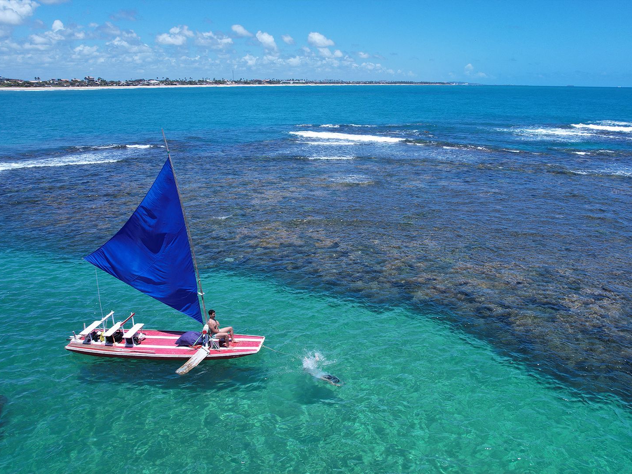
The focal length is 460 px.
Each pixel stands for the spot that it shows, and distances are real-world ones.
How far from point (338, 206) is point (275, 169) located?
17.8 meters

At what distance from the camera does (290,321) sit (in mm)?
22634

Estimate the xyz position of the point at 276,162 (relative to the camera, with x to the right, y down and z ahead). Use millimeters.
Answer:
(-4972, -9599, 59718)

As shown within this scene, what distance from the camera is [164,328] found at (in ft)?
73.7

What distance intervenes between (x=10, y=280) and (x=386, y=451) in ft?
77.4

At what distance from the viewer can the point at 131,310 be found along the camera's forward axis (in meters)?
24.3

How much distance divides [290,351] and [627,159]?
59.8m

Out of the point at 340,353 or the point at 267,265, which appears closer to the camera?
the point at 340,353

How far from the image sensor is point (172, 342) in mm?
19900

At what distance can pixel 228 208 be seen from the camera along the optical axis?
40109 millimetres

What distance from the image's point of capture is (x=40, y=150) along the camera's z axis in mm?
70066

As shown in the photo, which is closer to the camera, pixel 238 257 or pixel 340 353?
pixel 340 353

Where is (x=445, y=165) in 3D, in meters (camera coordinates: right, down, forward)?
(16.44, -9.08, 56.79)

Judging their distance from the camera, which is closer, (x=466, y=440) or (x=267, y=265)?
(x=466, y=440)

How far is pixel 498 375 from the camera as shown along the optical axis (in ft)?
60.6

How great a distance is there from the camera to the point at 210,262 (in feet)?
95.8

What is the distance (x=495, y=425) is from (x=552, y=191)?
34980 millimetres

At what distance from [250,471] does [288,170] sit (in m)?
42.8

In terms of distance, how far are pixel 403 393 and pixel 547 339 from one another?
306 inches

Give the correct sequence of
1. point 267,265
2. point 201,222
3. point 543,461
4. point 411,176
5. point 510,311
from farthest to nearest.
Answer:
point 411,176 → point 201,222 → point 267,265 → point 510,311 → point 543,461

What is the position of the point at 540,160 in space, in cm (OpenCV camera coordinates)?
(2995, -1016, 5883)

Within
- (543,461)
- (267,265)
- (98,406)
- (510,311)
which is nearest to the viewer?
(543,461)

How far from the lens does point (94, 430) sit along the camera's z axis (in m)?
16.6
